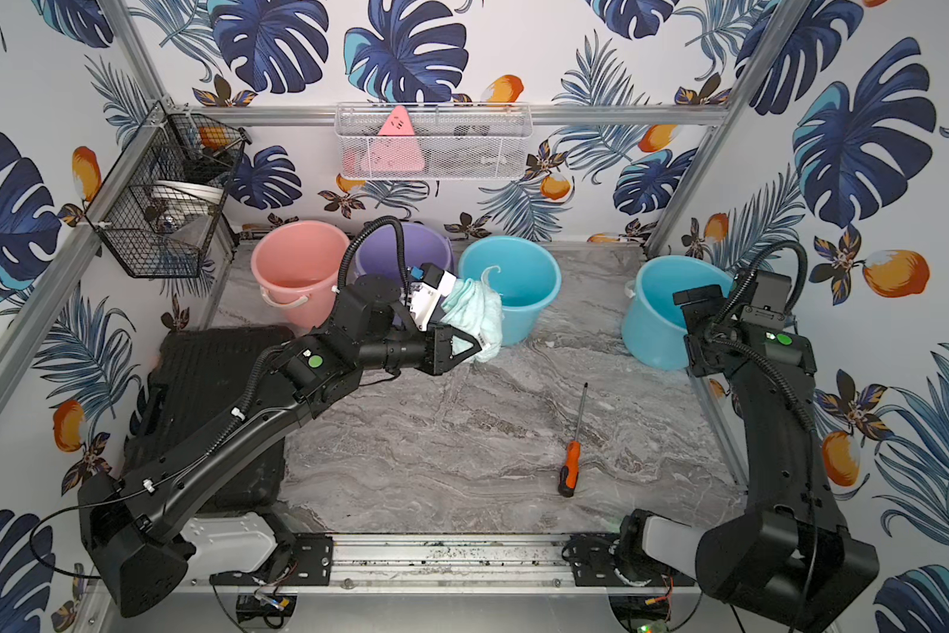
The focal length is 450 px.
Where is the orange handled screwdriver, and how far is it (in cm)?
(567, 483), 81.9 cm
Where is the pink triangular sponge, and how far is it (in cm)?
(395, 148), 92.4 cm
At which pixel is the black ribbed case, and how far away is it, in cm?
(194, 376), 89.6 cm
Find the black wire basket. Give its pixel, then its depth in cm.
(159, 213), 85.0 cm
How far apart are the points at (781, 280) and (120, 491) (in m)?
0.78
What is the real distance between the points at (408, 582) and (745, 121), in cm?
112.7
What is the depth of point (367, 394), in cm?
96.2
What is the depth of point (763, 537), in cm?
39.0
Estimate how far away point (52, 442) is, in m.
0.67
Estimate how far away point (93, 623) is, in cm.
70.7
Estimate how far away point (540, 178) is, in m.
1.10
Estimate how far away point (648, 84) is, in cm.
92.0
